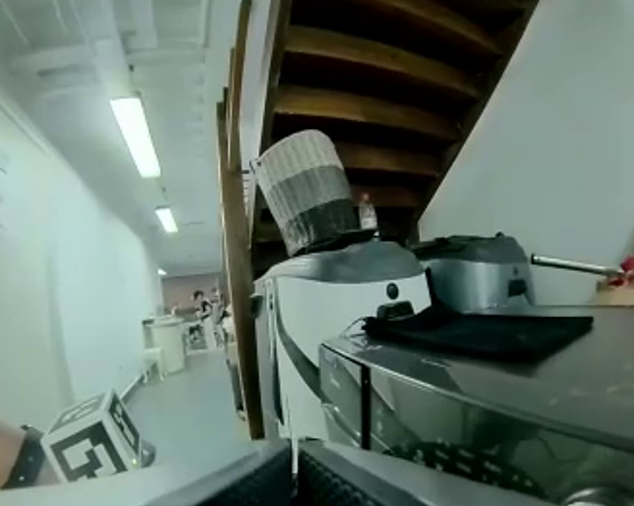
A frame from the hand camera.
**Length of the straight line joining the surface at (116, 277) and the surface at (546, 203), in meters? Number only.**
3.72

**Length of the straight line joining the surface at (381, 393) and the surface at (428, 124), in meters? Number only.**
1.71

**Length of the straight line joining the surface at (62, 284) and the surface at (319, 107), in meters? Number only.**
1.97

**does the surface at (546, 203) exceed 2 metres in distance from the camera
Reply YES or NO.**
NO

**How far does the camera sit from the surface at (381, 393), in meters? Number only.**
0.31

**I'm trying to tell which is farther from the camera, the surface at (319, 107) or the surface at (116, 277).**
surface at (116, 277)

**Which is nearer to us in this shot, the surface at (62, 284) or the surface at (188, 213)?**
surface at (62, 284)

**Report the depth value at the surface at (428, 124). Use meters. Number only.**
1.63

